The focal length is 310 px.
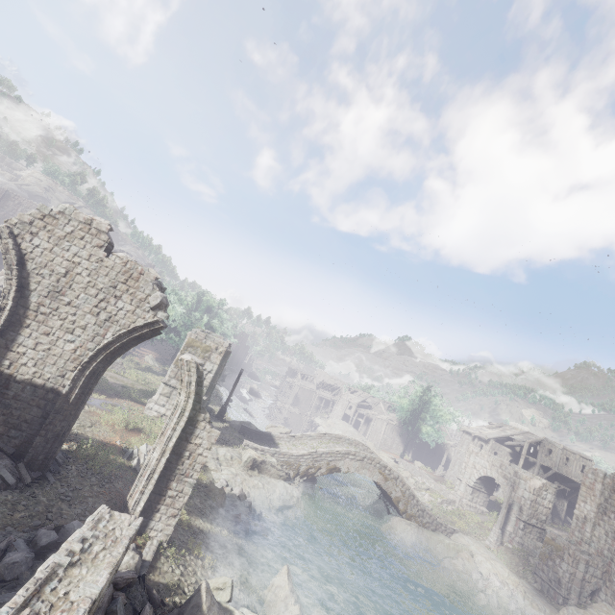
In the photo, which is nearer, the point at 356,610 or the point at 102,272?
the point at 102,272

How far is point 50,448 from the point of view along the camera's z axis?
934 cm

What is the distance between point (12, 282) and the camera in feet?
29.9

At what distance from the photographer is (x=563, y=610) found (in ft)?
57.4

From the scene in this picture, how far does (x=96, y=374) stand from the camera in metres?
9.80

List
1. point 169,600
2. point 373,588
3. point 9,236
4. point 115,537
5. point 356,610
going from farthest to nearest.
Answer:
point 373,588 > point 356,610 > point 9,236 > point 169,600 > point 115,537

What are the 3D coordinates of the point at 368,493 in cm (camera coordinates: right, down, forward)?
(588, 1793, 2966)

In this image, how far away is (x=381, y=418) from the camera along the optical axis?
58.6 meters

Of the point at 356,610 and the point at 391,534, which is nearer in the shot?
the point at 356,610

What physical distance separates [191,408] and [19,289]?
6.24 metres

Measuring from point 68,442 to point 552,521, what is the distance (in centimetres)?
5050

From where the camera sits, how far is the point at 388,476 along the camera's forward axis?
2500 cm

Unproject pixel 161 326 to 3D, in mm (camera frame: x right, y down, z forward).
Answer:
(-4805, 618, 10148)

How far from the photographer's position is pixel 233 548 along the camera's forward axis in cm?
1285

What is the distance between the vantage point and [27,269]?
368 inches

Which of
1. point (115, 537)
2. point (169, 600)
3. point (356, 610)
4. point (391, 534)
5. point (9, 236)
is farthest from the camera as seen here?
point (391, 534)

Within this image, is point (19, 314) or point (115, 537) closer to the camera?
point (115, 537)

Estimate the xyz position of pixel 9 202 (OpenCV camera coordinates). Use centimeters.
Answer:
(-4233, -1493, 4362)

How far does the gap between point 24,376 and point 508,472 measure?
120 ft

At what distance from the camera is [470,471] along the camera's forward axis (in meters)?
32.5

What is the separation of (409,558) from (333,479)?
37.2ft

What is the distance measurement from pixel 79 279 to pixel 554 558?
32800 millimetres

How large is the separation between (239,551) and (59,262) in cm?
1316
